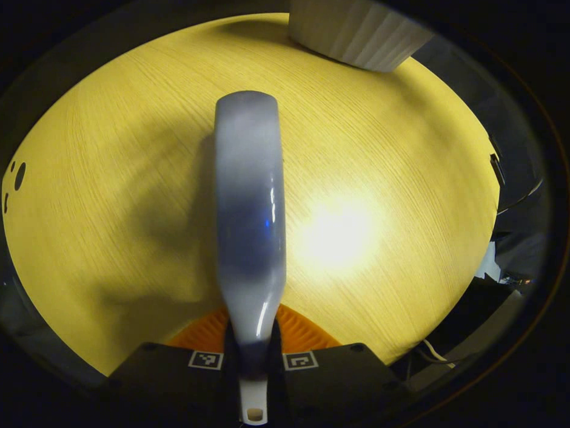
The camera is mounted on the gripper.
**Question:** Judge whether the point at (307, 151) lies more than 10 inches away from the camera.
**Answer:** no

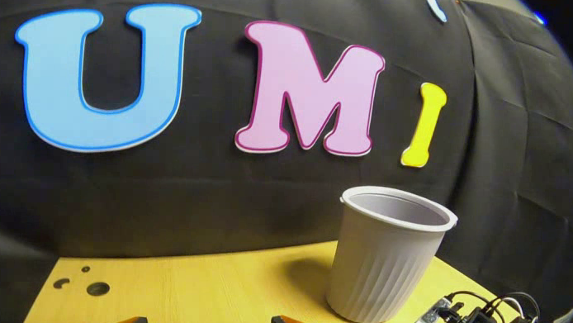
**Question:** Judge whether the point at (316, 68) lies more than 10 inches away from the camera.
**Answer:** yes

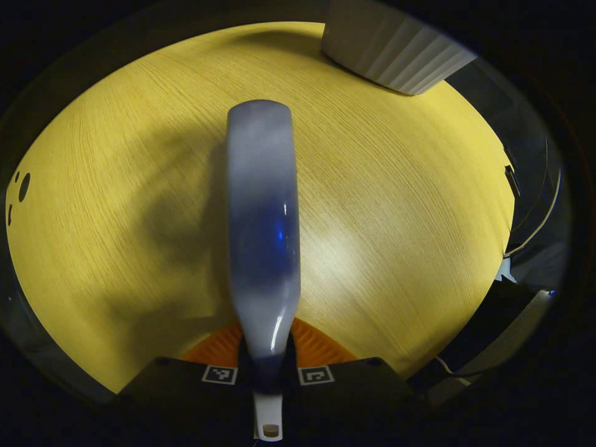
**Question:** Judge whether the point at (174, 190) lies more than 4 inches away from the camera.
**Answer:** yes

